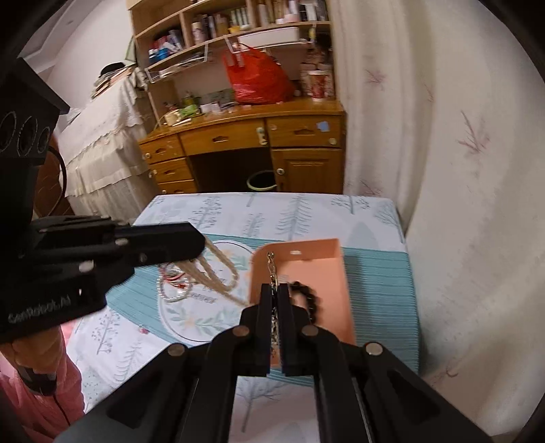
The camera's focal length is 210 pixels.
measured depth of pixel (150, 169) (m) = 1.239
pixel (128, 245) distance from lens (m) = 0.082
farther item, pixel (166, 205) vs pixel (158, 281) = pixel (166, 205)
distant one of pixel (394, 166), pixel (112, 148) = pixel (112, 148)
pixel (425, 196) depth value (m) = 0.235
